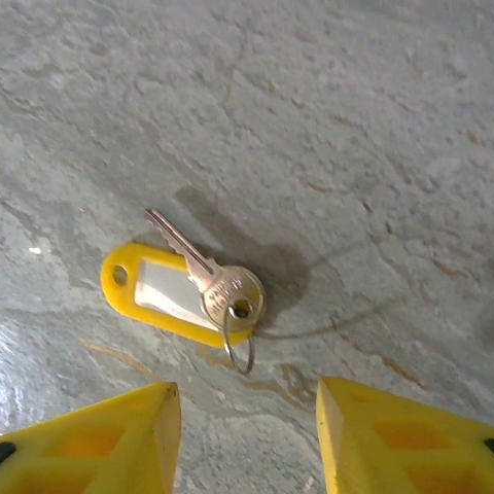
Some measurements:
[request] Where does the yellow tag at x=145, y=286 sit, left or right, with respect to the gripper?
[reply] Left.
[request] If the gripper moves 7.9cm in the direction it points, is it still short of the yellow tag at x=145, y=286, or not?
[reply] No.
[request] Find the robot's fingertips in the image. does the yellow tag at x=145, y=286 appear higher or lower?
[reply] Higher.
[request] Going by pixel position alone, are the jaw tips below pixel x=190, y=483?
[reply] No.
